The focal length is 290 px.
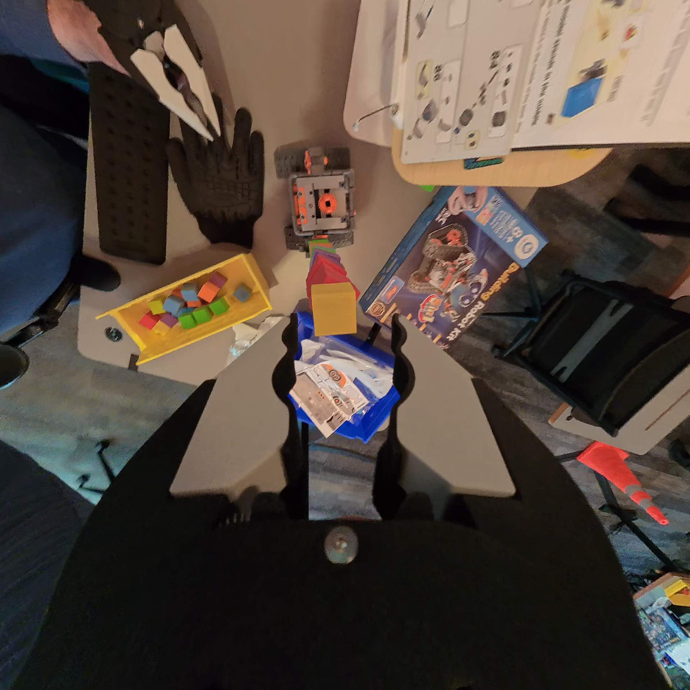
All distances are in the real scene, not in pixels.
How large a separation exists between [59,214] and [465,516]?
0.705 metres

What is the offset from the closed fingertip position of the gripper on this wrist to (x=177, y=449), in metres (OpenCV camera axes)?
(-0.041, 0.040, -0.083)

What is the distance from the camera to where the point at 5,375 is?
532mm

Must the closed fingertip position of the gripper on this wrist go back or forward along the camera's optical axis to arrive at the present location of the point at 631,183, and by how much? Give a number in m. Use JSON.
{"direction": "forward", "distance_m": 1.483}

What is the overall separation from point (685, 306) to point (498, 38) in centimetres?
140.9

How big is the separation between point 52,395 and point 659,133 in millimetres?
2686

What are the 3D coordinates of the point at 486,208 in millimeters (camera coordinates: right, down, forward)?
(257, -248, 526)

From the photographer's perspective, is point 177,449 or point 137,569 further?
point 177,449

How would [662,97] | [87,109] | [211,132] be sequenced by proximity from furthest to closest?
[87,109] > [211,132] > [662,97]

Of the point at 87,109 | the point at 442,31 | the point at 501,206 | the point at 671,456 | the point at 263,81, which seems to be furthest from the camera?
the point at 671,456

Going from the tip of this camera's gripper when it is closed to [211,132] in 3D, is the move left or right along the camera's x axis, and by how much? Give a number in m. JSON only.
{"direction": "left", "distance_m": 0.190}

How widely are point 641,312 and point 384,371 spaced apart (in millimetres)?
1187

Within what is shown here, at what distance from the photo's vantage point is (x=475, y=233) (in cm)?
54.4

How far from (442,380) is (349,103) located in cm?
56.2

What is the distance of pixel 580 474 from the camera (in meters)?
2.863

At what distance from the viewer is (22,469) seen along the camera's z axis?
257 mm

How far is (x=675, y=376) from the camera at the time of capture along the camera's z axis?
0.884m

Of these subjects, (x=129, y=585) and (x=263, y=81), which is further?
(x=263, y=81)

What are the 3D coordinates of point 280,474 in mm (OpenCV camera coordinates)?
(-16, 32, 71)

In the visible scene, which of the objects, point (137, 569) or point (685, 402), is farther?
point (685, 402)

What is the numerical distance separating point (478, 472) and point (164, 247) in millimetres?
640

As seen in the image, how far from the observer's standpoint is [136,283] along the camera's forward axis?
1.877ft

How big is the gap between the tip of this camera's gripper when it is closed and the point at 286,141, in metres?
0.487

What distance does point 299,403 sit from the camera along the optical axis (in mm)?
647

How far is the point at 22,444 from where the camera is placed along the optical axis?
1.965 meters

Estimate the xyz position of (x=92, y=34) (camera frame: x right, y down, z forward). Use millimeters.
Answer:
(-301, -370, 345)

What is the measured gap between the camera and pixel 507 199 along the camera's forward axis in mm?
523
